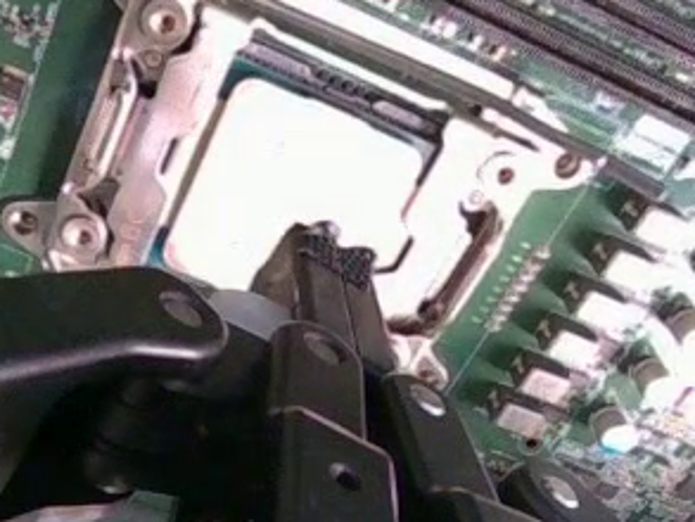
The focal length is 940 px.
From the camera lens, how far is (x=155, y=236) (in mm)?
185

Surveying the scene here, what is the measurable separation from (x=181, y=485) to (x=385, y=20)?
10.0 centimetres

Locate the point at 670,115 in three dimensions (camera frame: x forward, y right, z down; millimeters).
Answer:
(184, 59, -27)

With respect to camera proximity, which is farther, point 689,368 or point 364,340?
point 689,368

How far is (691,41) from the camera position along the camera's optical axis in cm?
17.9

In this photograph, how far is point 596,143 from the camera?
18.9 cm

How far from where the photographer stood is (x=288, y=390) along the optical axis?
10.7 centimetres

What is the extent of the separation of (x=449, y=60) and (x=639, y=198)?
0.160ft

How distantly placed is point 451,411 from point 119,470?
0.046 metres

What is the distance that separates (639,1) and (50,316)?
4.91 inches

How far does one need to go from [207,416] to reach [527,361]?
0.113m

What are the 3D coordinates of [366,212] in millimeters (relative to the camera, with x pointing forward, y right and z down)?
(184, 3, -9)

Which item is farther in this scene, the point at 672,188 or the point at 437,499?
the point at 672,188

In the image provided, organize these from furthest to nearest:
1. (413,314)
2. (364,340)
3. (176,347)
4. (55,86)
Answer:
(413,314)
(55,86)
(364,340)
(176,347)

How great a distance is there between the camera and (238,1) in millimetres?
168

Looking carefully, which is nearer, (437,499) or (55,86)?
(437,499)

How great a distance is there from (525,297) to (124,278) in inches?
4.48

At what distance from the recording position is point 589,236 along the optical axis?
0.199m

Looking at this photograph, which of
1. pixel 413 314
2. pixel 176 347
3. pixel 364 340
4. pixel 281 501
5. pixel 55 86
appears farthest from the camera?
pixel 413 314

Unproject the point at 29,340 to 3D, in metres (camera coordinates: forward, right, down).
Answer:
(0.091, -0.032, 0.008)

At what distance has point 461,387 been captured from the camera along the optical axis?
0.704 feet

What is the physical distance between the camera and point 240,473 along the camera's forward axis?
102 millimetres

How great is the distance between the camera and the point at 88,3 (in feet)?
0.559
